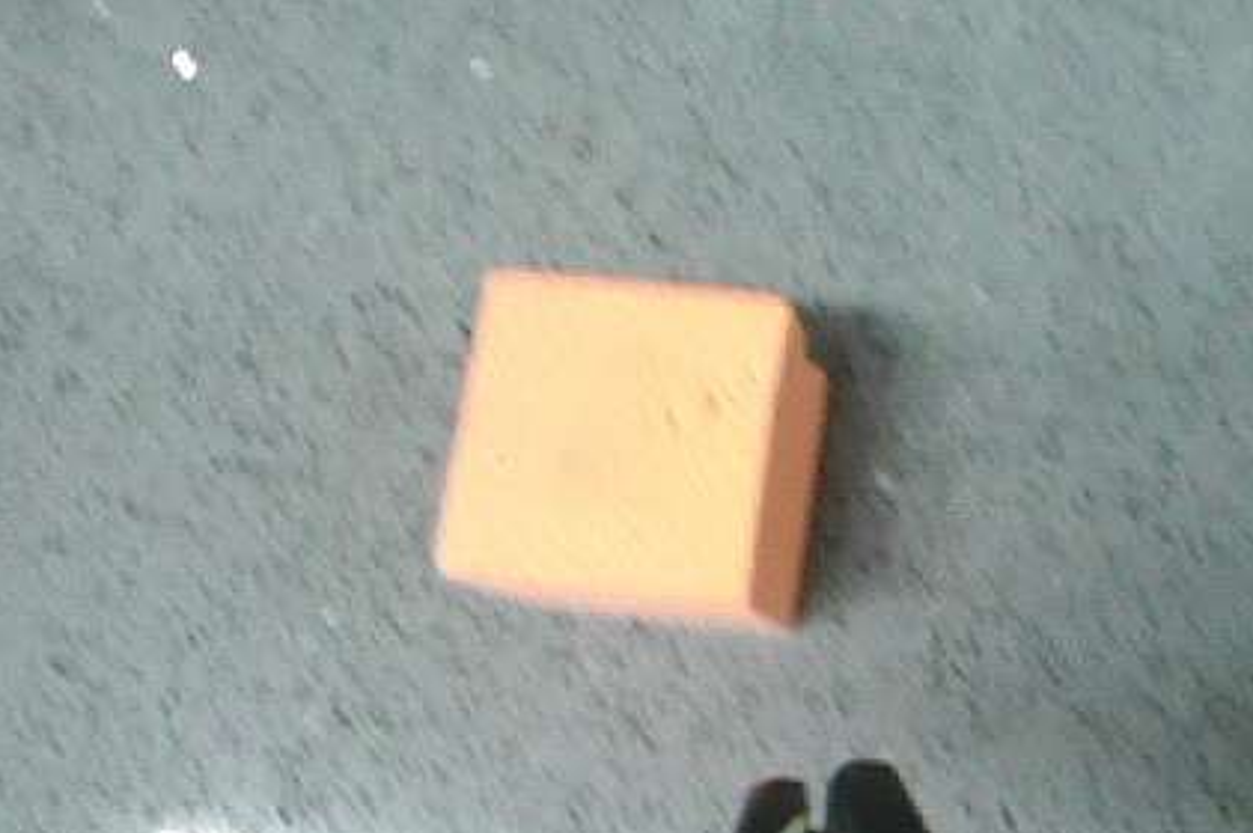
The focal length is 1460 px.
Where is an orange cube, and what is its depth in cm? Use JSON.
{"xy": [638, 417], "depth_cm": 27.2}
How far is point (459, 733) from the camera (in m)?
0.33
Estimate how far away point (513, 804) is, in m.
0.32
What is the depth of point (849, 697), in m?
0.32
